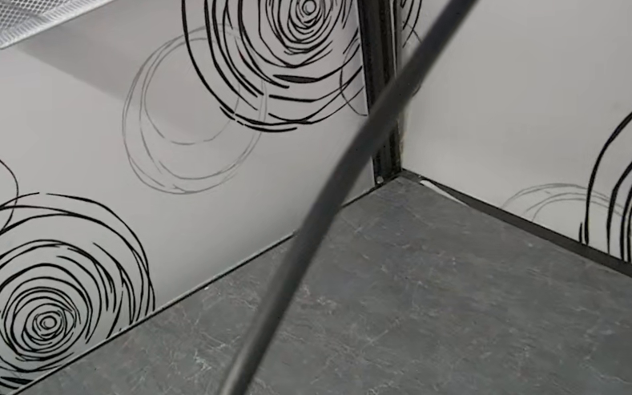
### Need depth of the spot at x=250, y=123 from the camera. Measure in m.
Depth: 0.726 m.

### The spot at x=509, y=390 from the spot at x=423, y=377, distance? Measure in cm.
My estimate is 6.9 cm.

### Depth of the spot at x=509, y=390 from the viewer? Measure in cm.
The camera is 51.6 cm from the spot at x=509, y=390.

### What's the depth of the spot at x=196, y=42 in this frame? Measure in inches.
It's 25.4 in away.

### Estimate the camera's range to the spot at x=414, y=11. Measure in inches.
The depth is 30.6 in.

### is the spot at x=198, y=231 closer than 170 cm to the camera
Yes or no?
Yes.

